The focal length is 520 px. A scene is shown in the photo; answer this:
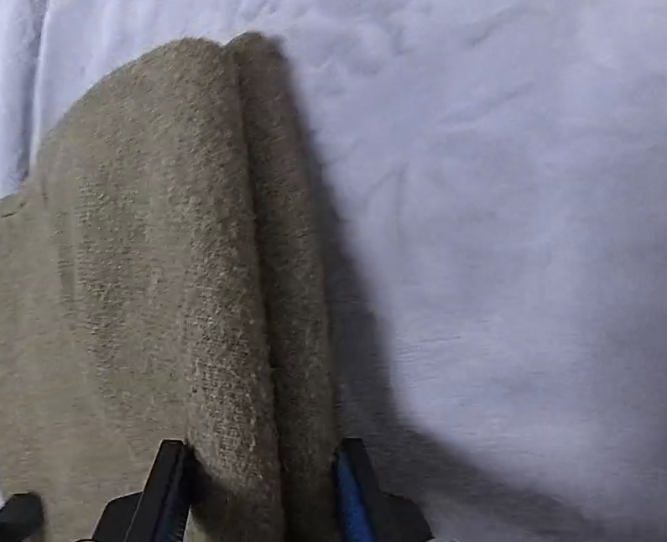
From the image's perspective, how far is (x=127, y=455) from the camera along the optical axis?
5.51 inches

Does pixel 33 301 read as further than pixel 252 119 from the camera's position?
Yes

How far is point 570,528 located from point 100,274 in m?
0.14

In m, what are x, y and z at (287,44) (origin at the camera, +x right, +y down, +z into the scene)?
(-0.011, -0.064, 0.135)

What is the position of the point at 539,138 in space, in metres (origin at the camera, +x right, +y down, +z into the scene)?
(0.044, -0.029, 0.101)

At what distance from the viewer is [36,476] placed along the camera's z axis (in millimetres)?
188

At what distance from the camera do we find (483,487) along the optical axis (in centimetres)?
11.7

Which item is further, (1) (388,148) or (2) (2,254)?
(2) (2,254)

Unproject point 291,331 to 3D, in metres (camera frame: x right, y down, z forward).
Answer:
(-0.010, 0.014, 0.119)

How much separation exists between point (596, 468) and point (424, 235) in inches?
2.66

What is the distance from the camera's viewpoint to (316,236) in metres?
0.12

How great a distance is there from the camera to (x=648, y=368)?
90 mm

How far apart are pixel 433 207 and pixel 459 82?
30 millimetres

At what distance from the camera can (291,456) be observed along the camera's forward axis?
116mm

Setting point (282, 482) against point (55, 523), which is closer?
point (282, 482)

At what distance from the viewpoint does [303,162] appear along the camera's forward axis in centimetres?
13.7

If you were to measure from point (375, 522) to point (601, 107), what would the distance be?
9.2cm

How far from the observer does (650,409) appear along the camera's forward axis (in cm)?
9.0

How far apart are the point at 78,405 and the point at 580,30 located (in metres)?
0.19

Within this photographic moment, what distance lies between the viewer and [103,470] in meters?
0.15

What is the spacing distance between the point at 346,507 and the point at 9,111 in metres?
0.26
